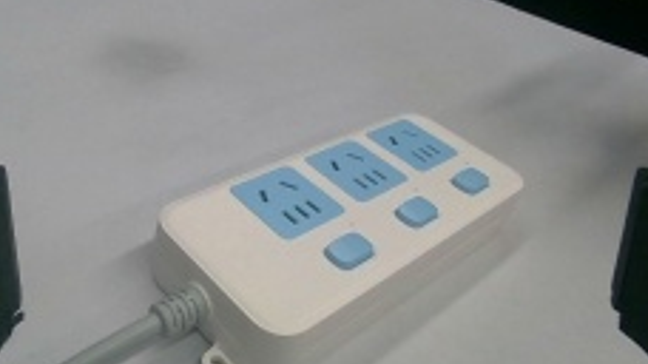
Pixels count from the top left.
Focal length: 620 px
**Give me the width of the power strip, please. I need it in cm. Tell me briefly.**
7.5 centimetres

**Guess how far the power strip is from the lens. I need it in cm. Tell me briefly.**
Close to 22.4 centimetres.

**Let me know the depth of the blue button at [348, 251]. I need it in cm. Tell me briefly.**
Looks like 22.0 centimetres.

